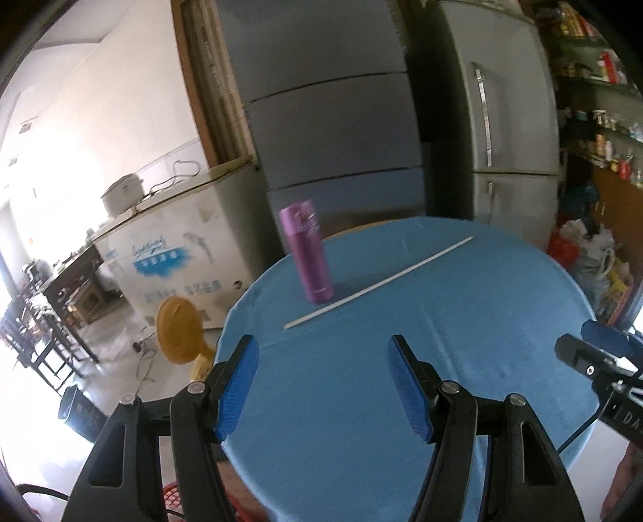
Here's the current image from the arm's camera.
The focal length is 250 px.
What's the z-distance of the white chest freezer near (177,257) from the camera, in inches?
About 42.4 inches.
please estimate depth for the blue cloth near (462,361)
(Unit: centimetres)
About 33.0 centimetres.
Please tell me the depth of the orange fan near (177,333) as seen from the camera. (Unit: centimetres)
About 96.3 centimetres.
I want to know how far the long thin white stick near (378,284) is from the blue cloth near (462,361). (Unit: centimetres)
About 25.7 centimetres.
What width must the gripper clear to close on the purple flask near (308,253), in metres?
About 0.060 metres.
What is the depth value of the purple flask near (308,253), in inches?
About 18.4 inches.
